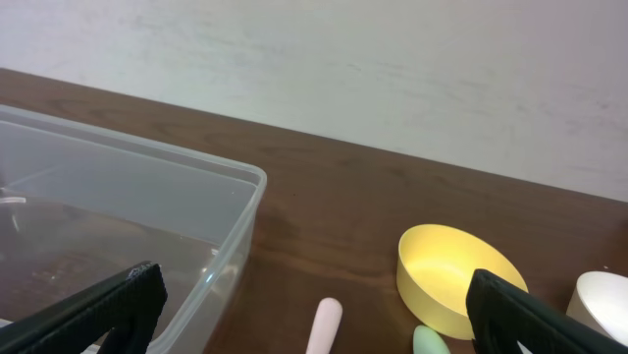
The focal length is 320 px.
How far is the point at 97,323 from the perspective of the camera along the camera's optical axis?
69 mm

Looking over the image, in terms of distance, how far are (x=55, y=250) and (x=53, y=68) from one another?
20.58 inches

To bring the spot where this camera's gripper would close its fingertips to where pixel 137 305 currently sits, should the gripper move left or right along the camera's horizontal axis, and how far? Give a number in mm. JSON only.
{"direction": "left", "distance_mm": 45}

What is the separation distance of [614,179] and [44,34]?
3.600 feet

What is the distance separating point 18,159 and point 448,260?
0.464m

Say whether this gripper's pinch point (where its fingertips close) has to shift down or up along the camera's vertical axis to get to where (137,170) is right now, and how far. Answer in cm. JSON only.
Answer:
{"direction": "up", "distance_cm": 4.0}

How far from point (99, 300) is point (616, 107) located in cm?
71.1

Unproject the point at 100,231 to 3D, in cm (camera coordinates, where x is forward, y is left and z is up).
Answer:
(32.9, 21.9, -5.8)

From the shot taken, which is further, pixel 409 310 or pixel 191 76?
pixel 191 76

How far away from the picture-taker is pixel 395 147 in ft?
1.971

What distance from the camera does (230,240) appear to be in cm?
22.0

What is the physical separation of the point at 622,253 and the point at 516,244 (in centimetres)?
16.3

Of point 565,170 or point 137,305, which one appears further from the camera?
point 565,170

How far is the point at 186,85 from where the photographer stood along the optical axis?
0.606 meters

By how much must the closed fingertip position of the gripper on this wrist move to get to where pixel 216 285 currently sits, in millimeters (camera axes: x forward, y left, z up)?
(108, 60, -35)

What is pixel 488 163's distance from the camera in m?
0.589

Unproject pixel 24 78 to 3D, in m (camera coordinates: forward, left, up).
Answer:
(0.659, 0.599, 0.203)

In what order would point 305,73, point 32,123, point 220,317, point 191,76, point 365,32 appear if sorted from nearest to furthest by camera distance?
point 220,317
point 32,123
point 365,32
point 305,73
point 191,76

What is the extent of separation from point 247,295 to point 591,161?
2.065 ft

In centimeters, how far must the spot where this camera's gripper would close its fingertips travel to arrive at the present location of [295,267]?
24.4

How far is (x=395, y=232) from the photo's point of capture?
40.7 centimetres

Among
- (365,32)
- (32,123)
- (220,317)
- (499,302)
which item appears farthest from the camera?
(365,32)

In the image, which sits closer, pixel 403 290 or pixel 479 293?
pixel 479 293

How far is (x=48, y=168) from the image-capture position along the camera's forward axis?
0.314m

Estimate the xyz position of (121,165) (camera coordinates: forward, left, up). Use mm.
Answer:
(304, 182, 10)

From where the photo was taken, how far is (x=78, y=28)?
58.9cm

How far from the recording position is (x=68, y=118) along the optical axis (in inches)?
21.07
